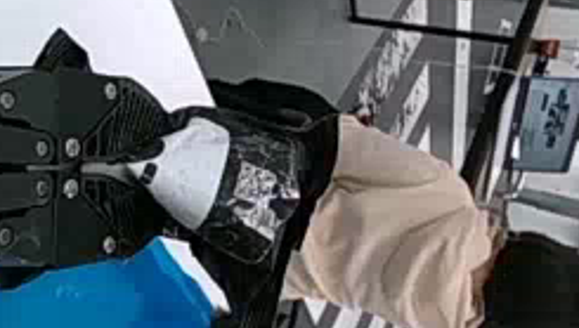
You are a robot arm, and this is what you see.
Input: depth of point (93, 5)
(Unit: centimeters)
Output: Looks like 43.5cm.
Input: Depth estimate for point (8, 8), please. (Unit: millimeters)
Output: About 376mm.
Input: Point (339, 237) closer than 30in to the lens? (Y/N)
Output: N
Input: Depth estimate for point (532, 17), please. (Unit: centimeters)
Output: The depth is 186.2cm.
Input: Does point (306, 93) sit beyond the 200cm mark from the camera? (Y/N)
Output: N
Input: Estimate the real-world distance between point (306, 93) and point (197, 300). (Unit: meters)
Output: Just about 0.952m.
